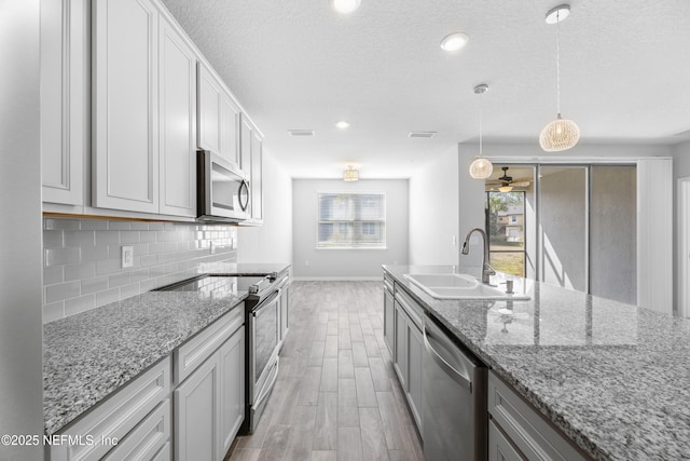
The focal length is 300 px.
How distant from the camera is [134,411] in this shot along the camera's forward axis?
851mm

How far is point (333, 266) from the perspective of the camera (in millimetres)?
7387

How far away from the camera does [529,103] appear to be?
9.96 feet

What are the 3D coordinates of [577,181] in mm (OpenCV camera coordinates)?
(3616, -755, 4645)

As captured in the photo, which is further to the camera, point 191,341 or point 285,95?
point 285,95

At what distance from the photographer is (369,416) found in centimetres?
203

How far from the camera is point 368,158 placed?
211 inches

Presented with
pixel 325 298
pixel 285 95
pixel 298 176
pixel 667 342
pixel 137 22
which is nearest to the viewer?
pixel 667 342

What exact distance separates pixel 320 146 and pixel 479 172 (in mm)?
2344

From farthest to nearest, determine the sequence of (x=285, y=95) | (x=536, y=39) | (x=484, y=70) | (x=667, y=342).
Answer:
(x=285, y=95)
(x=484, y=70)
(x=536, y=39)
(x=667, y=342)

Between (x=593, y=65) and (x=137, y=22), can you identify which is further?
(x=593, y=65)

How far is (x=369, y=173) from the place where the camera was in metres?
6.71

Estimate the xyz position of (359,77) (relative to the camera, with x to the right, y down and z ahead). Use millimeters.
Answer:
(121, -1272, 2479)

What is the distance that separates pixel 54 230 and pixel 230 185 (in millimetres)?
1109

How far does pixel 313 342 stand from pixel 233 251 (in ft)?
4.44

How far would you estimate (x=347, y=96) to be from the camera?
9.34ft

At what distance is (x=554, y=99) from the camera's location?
9.67 feet

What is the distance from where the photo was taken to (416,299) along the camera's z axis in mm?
1644

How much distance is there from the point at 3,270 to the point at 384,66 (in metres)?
2.44

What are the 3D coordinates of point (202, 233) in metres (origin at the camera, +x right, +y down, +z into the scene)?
(-1.24, 0.03, 2.59)

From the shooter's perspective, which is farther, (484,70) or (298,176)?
(298,176)

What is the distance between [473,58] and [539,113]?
5.41 feet

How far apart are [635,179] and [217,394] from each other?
6212 mm
